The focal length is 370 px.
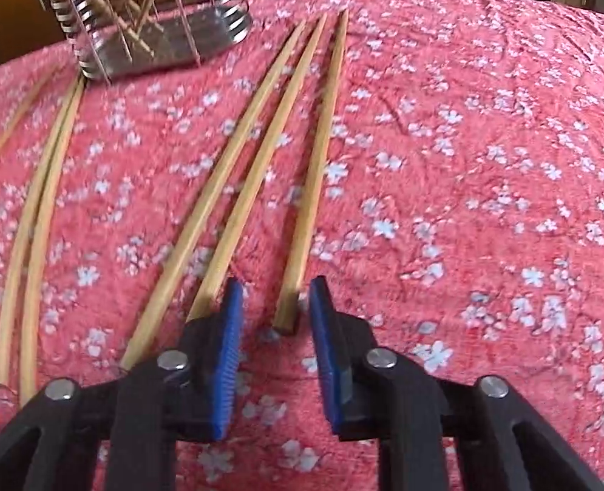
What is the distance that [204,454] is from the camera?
10.6 cm

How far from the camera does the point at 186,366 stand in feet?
0.25

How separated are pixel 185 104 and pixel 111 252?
10.7 centimetres

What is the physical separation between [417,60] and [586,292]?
178 millimetres

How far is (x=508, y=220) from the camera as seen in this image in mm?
145

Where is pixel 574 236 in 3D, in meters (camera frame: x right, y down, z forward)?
(0.123, 0.000, 0.136)

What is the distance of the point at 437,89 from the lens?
199 mm

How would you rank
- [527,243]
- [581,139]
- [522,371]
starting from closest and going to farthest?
[522,371] < [527,243] < [581,139]

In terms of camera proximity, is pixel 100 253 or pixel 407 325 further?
pixel 100 253

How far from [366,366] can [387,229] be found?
0.263 feet

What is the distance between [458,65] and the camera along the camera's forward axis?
21.3 cm

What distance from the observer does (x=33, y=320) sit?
0.13 meters

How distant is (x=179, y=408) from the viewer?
6.8cm

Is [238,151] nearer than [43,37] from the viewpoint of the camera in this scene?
Yes

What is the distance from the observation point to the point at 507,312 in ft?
0.40

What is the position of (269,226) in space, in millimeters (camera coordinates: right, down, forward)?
(-13, -8, 154)

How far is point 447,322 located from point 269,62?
196mm

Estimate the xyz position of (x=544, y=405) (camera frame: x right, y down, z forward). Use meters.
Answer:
(0.085, 0.059, 0.102)

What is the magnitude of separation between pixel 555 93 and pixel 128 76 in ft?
1.02

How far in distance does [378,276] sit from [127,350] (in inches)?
3.78

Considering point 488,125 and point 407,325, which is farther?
point 488,125

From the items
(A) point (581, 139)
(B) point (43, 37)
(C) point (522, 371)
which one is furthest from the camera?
(B) point (43, 37)

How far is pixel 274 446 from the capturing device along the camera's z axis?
10.7 cm
